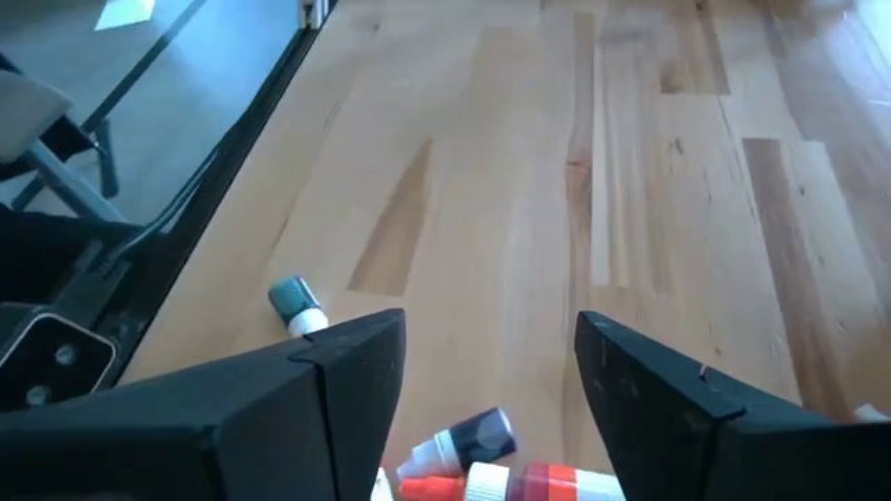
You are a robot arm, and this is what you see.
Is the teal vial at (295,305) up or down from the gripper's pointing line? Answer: down
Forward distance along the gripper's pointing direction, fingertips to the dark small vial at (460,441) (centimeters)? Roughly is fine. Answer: 4 centimeters
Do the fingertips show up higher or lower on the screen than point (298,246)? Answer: lower
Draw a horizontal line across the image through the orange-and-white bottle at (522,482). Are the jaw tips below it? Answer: no
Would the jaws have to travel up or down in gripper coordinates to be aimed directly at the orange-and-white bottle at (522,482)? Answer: down
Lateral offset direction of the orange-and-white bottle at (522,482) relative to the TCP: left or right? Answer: right
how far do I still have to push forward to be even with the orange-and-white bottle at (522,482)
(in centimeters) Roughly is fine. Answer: 2 centimeters
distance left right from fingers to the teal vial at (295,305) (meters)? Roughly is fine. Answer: left by 0.09 meters
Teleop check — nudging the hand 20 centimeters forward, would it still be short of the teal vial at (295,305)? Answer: no
